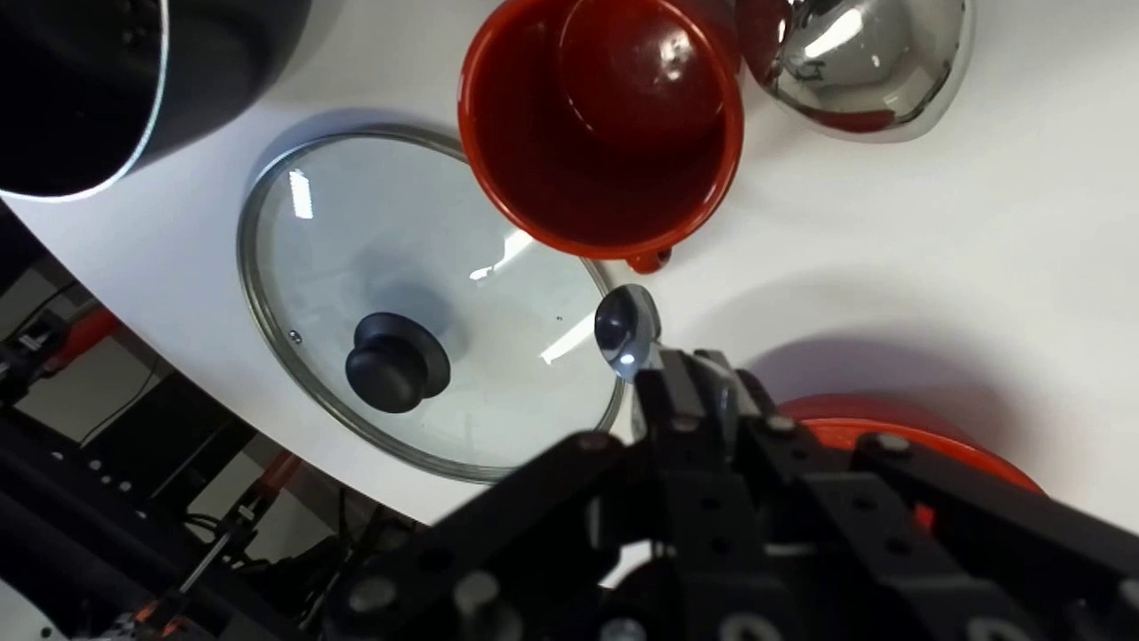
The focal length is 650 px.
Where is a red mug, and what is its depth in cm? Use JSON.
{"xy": [602, 105], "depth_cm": 27.8}
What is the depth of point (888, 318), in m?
0.306
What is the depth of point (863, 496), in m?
0.101
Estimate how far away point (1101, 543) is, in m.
0.097
